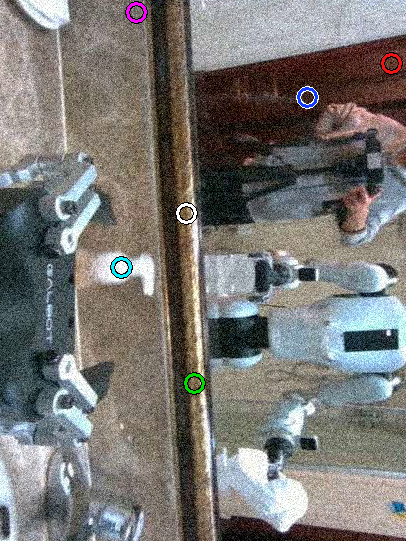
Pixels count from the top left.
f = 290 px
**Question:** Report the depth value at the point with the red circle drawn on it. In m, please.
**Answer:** That's 1.419 meters.

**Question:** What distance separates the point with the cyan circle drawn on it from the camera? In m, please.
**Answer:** The camera is 0.337 meters from the point with the cyan circle drawn on it.

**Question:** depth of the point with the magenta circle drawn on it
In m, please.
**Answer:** Depth: 0.443 meters.

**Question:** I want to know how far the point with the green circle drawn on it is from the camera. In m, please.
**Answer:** Looks like 0.408 meters.

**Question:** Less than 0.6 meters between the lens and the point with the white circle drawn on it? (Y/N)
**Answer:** Y

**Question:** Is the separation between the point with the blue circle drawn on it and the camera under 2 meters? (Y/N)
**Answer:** Y

